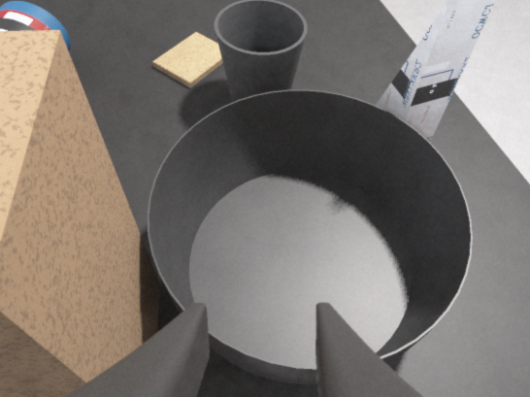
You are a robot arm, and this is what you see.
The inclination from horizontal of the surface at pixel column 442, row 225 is 83°.
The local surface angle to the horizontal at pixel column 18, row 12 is 9°.
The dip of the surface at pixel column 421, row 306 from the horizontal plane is 74°.
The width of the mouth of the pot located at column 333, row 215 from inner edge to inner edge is 7.8 inches.
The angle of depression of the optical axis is 56°.
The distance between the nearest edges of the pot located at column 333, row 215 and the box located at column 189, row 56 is 5.0 inches.
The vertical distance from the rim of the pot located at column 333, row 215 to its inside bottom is 3.3 inches.
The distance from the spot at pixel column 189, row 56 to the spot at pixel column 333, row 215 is 9.3 inches.
